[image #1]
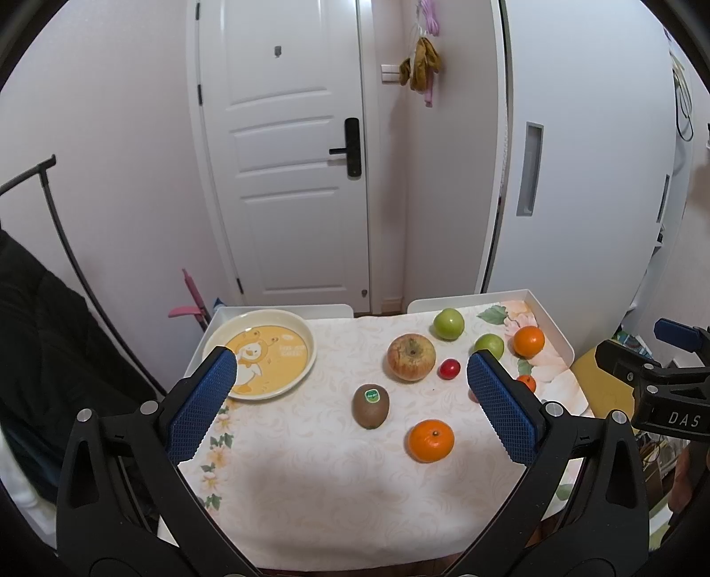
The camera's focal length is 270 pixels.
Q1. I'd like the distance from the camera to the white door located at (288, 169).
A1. Approximately 1.169 meters.

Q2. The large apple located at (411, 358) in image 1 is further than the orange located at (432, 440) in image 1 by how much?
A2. Approximately 0.099 meters.

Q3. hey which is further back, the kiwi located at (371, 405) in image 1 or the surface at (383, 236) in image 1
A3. The surface at (383, 236) in image 1.

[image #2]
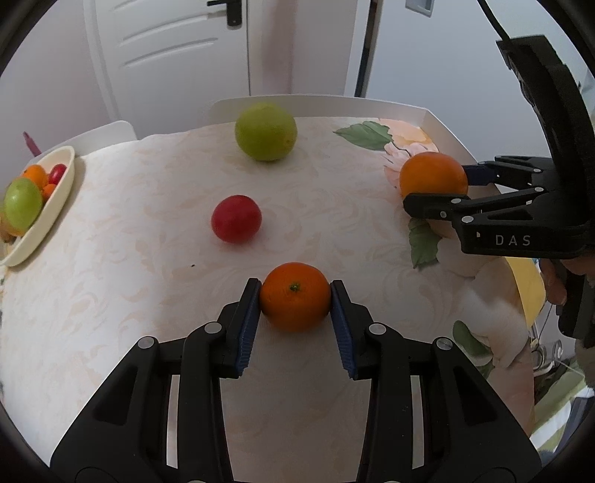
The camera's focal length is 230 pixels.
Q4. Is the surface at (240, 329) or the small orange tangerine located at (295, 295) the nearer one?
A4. The surface at (240, 329).

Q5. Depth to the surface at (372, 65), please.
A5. Approximately 0.249 meters.

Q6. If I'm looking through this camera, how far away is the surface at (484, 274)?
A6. Approximately 0.138 meters.

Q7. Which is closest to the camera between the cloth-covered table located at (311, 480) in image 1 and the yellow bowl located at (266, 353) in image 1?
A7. The cloth-covered table.

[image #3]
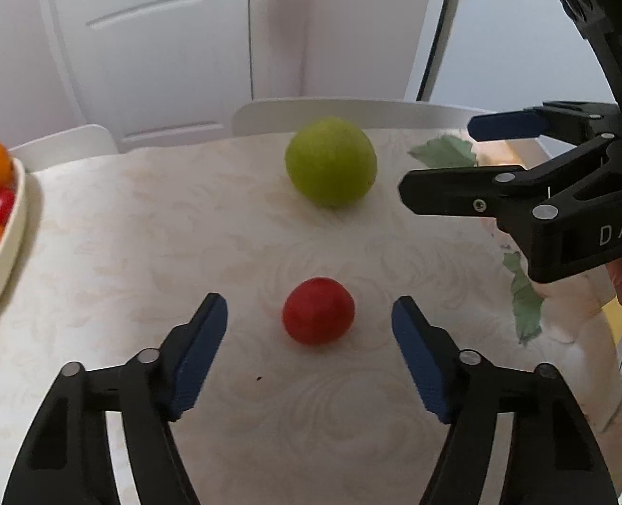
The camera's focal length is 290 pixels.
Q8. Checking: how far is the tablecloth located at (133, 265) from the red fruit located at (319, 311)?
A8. Approximately 0.113 meters.

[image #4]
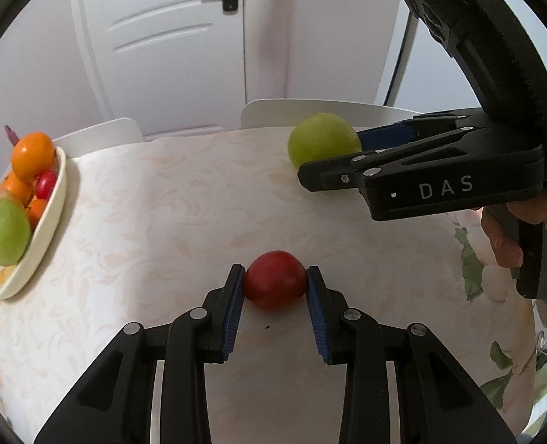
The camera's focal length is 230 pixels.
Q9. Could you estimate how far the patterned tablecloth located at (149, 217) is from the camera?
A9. Approximately 0.150 meters.

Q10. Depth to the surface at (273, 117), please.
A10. Approximately 0.192 meters.

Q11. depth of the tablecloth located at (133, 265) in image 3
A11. Approximately 0.150 meters.

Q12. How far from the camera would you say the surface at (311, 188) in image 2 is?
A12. Approximately 0.184 meters.

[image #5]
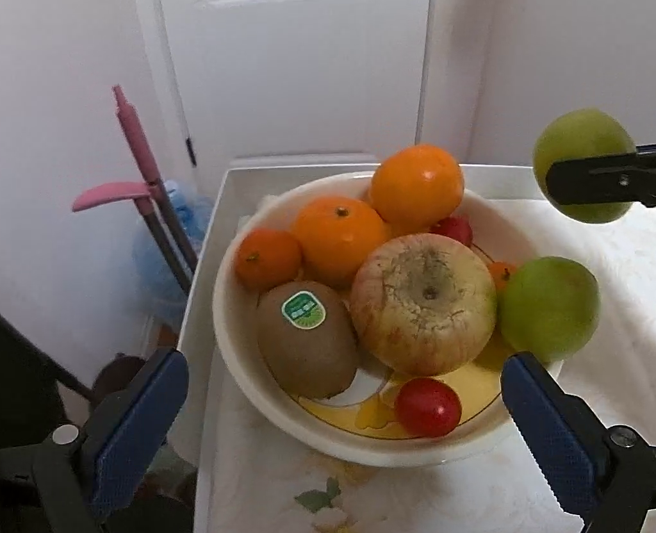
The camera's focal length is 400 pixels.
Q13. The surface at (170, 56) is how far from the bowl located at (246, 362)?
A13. Approximately 1.093 meters.

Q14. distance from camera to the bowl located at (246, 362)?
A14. Approximately 0.183 meters.

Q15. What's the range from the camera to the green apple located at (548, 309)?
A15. Approximately 0.151 meters.

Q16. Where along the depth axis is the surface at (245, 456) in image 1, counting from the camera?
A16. Approximately 0.280 meters.

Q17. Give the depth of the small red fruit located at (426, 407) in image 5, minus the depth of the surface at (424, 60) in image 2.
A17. -0.069 meters.

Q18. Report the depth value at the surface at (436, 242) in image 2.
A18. Approximately 0.157 meters.

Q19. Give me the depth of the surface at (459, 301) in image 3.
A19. Approximately 0.153 meters.

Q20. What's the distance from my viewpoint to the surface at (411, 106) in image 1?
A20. Approximately 0.950 meters.

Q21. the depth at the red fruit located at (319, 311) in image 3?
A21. Approximately 0.122 meters.

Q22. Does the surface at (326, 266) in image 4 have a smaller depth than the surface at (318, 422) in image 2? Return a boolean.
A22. False

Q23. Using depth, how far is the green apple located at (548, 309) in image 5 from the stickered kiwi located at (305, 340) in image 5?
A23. Approximately 0.110 meters.

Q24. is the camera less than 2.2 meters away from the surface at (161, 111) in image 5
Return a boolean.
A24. True

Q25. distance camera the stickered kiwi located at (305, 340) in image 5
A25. Approximately 0.180 meters.

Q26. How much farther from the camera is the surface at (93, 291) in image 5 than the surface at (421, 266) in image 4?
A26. 0.629 meters.

